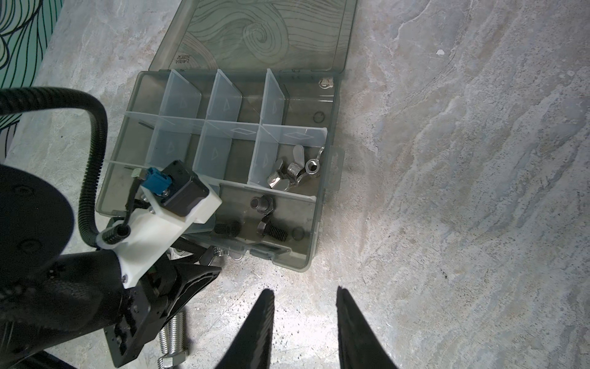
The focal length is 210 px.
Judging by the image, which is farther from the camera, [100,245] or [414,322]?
[414,322]

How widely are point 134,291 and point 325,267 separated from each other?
0.575 ft

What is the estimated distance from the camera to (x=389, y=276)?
21.9cm

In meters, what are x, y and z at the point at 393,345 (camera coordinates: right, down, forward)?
(0.090, 0.153, 0.207)

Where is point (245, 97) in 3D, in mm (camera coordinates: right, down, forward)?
(-85, -116, 304)

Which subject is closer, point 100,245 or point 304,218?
point 100,245

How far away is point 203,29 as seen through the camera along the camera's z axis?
35.3 centimetres

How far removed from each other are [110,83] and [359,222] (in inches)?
19.97

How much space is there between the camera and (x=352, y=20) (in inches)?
10.42

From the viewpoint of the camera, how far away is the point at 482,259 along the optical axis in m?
0.202

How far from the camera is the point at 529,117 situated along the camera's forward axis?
8.43 inches

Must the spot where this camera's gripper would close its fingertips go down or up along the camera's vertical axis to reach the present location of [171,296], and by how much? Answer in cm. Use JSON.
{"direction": "down", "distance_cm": 4.4}

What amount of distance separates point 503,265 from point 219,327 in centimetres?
25.5

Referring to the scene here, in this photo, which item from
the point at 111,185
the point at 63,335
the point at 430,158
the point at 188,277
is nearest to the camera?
the point at 63,335

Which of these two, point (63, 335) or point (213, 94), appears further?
point (213, 94)

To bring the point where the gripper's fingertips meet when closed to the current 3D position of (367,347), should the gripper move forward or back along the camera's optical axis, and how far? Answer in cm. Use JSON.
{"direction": "back", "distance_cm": 3.0}

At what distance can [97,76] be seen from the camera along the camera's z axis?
1.335 feet

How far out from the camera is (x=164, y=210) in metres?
0.158

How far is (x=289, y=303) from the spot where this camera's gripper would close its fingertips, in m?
0.166

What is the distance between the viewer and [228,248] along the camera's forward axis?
0.708ft

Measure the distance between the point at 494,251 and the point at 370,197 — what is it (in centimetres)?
12.4

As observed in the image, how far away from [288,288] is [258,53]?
313 millimetres

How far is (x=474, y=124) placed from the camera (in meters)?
0.226

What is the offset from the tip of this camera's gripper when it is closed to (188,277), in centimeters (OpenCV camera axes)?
(-10.5, 3.3, 9.9)

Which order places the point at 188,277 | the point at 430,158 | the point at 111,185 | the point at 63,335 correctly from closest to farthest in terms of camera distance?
the point at 63,335, the point at 188,277, the point at 430,158, the point at 111,185

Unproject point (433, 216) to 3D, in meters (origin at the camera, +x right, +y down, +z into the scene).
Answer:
(0.137, 0.034, 0.219)

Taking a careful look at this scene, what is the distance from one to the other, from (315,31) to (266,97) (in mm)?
145
